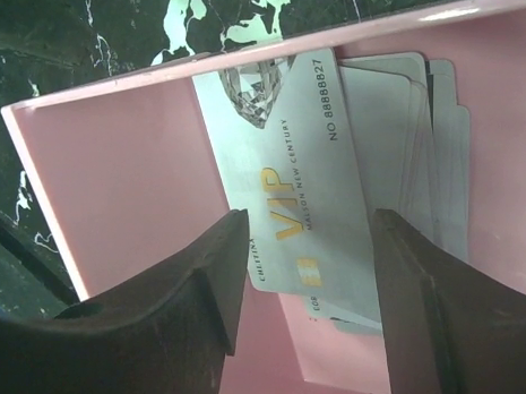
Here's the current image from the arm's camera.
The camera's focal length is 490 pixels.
How far ahead, along the approach direction, is the pink tray at x=119, y=185 from the gripper fingers (inches)? 0.6
Which way, and how far, should the hand shift sideways to be centered on the pink tray at x=119, y=185 (inches)? left: 2.2
How far should I advance the hand so its fingertips are level with the credit cards at x=289, y=151 (inches)? 1.2
